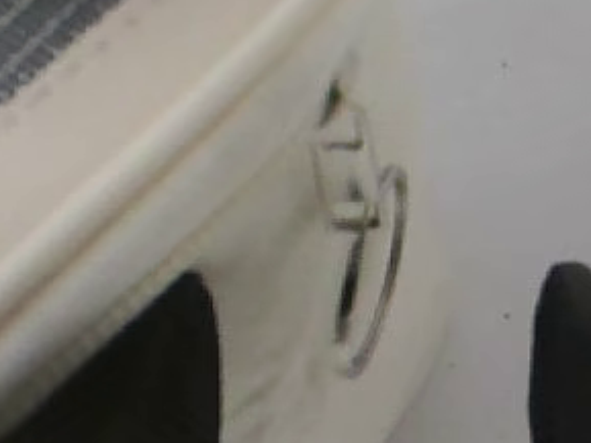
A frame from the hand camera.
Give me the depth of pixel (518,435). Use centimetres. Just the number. 17.1
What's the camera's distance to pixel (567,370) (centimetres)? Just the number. 10.1
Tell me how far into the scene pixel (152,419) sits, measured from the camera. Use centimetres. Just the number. 9.5
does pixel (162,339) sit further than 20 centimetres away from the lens Nope
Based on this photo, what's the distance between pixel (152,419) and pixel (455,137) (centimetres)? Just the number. 11.1
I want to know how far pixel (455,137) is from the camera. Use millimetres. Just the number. 191
